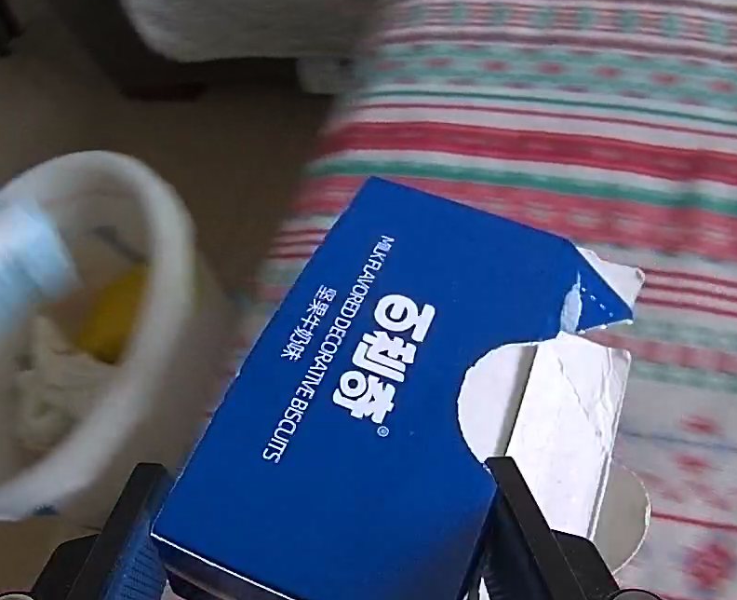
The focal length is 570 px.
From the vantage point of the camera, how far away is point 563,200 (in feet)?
0.590

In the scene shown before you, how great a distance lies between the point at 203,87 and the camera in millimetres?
825

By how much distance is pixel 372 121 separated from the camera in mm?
210

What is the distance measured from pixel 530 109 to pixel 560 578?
15.2cm

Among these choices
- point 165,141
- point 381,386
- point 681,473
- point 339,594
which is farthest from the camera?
point 165,141

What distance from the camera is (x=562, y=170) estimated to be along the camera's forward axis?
0.183 metres

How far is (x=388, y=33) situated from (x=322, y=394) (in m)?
0.162

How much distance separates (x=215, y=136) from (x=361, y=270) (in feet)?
2.350

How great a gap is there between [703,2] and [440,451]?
0.630 ft

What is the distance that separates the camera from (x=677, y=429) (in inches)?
5.73

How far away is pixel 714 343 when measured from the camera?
0.151m

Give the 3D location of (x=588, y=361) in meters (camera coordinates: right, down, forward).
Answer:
(0.044, 0.012, 0.124)

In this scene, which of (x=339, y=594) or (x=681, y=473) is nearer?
(x=339, y=594)

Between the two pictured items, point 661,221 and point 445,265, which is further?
point 661,221

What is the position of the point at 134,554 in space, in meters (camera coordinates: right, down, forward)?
(-0.035, 0.039, 0.088)

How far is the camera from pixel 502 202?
185 mm

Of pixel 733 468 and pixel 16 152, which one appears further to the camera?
pixel 16 152

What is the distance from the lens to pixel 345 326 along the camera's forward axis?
119 millimetres

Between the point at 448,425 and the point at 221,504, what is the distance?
4.1cm

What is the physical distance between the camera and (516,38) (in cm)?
20.7

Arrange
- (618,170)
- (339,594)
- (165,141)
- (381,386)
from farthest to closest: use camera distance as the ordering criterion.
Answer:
(165,141) → (618,170) → (381,386) → (339,594)

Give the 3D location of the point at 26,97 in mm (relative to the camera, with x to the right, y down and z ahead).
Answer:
(-595, -353, 972)

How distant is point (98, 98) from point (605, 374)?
0.959 meters
